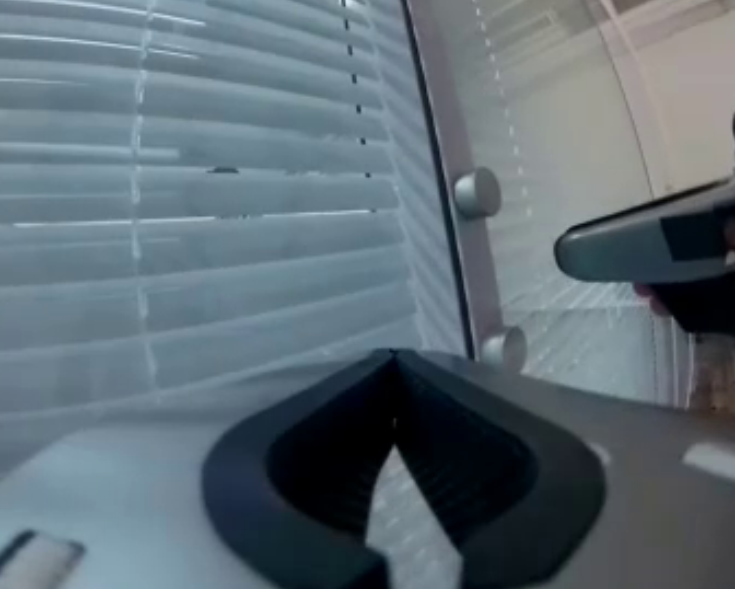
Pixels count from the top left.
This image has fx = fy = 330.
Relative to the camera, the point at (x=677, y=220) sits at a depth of 98mm.
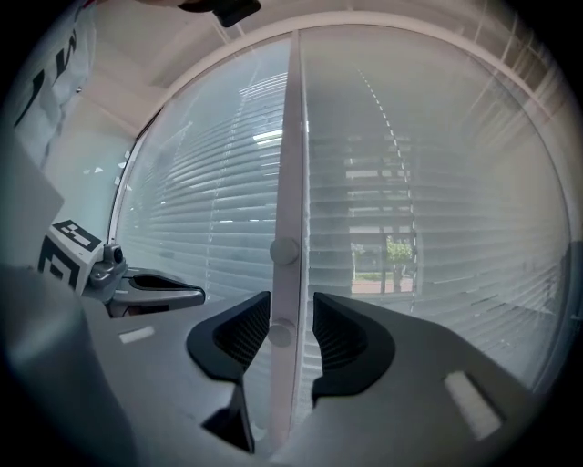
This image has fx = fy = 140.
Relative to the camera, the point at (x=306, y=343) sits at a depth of 137mm.
